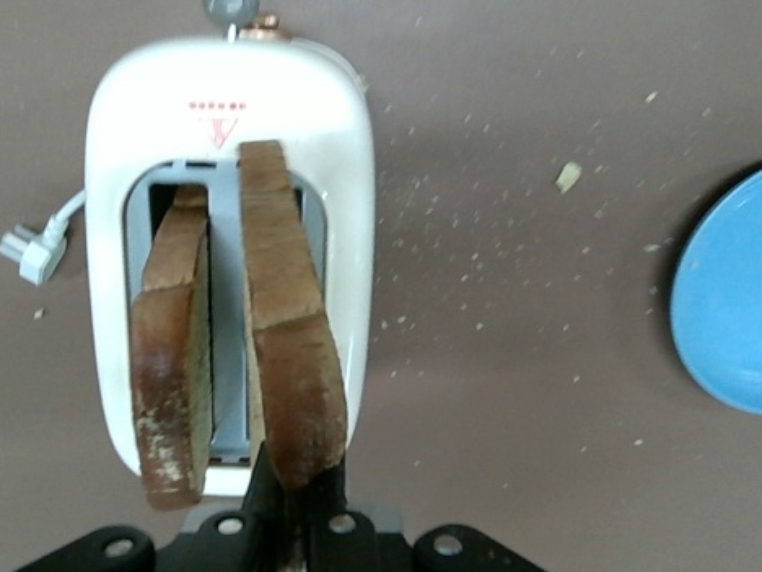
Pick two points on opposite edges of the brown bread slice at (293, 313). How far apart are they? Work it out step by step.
True size ≈ 1.8 cm
Endpoints: (247, 320), (325, 309)
Apparent size = √((325 - 247)² + (320 - 309)²) = 79 px
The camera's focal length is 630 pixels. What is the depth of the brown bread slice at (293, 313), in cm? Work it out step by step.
Depth = focal length × true size / apparent size = 630 × 1.8 / 79 = 14.4 cm
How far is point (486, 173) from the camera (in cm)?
43.3
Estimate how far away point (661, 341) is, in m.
0.469
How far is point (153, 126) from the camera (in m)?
0.259
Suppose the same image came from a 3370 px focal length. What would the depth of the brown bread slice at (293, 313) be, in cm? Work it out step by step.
Depth = focal length × true size / apparent size = 3370 × 1.8 / 79 = 76.8 cm
